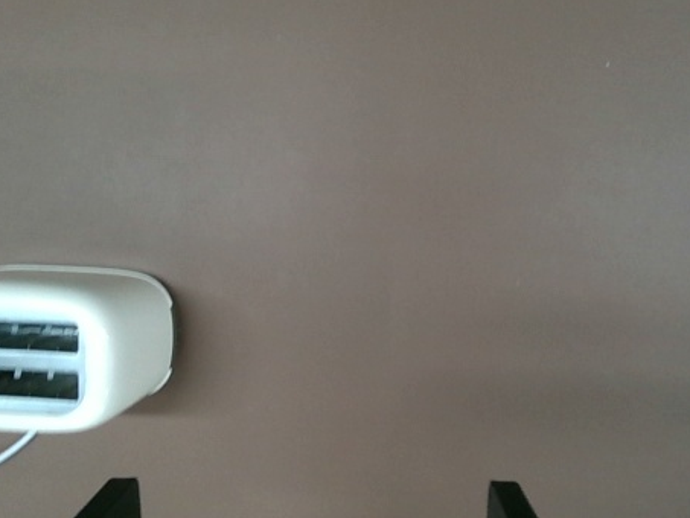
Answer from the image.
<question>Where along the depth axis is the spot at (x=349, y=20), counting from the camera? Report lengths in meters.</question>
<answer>0.630 m</answer>
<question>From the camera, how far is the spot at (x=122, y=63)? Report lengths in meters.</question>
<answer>0.642 m</answer>
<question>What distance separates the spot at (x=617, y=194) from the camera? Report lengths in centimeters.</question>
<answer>62.5 cm</answer>
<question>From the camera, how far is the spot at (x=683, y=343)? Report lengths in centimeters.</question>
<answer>62.7 cm</answer>
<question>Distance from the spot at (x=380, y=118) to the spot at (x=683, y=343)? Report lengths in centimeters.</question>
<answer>40.7 cm</answer>
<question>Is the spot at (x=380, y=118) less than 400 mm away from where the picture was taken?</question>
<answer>No</answer>
